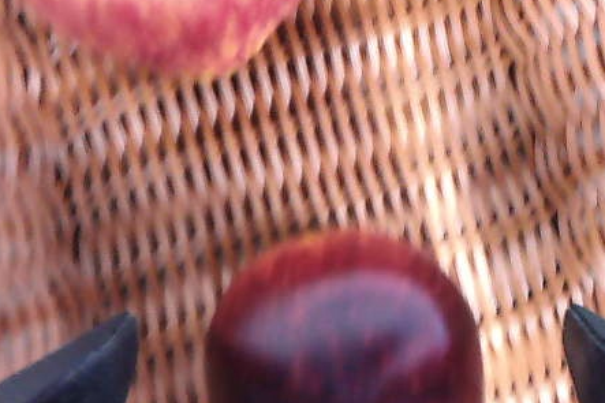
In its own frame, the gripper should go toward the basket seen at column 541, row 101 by 5.1 centimetres right and 3.0 centimetres up.
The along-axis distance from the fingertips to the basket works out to 6.4 centimetres.
